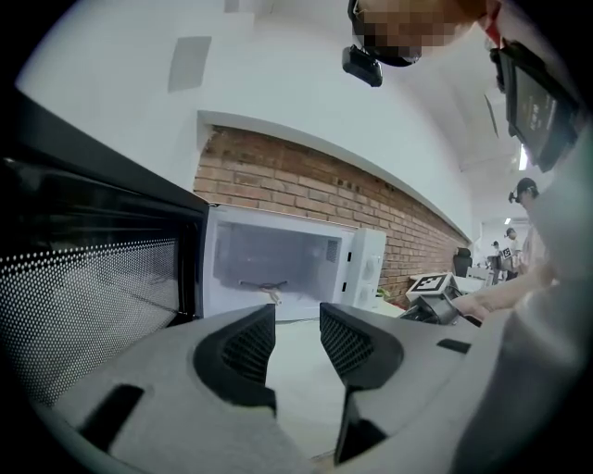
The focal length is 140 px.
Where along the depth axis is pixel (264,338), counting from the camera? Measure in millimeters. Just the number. 91
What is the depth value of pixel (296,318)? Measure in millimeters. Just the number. 301
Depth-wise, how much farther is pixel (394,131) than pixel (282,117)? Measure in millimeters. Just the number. 247
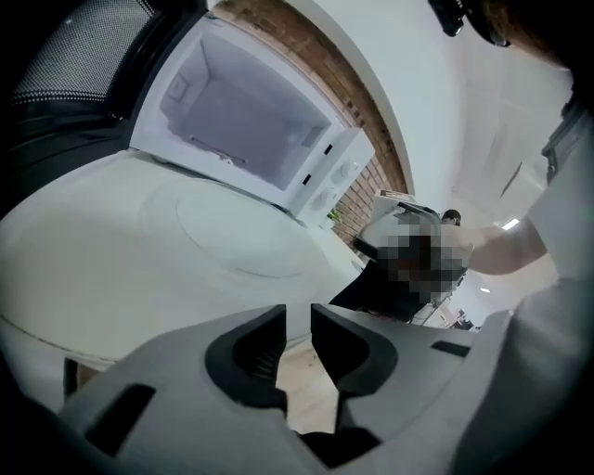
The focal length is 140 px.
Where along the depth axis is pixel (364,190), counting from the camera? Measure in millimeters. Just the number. 955
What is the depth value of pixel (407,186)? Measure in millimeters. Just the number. 1106
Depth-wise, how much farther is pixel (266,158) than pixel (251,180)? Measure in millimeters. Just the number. 177
